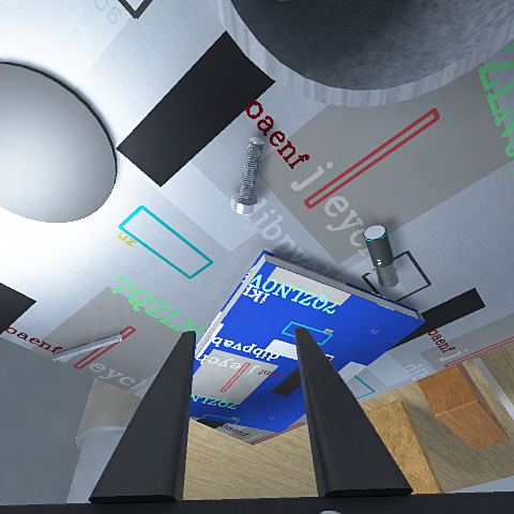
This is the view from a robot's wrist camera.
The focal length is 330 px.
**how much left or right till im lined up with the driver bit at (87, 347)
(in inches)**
Left: 5 in.

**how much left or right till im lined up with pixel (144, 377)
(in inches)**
Left: 4 in.

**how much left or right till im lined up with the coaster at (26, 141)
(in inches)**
Left: 4 in.

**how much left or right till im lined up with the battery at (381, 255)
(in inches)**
Right: 4 in.

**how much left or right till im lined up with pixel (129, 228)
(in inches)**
Left: 3 in.

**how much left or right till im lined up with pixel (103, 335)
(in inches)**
Left: 5 in.

